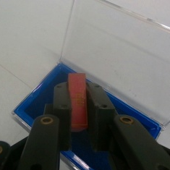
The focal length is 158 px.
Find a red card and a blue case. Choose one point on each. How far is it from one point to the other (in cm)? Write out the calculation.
Red card: at (77, 99), depth ≈ 9.4 cm
Blue case: at (36, 103), depth ≈ 17.6 cm
Difference in the image plane ≈ 4.0 cm
Depth difference = 17.6 - 9.4 = 8.2 cm
Distance = √(difference in the image plane² + depth difference²) = √(4.0² + 8.2²) = 9.1 cm
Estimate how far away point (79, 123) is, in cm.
8.9
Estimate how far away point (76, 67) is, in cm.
21.4
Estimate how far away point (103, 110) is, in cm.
7.4
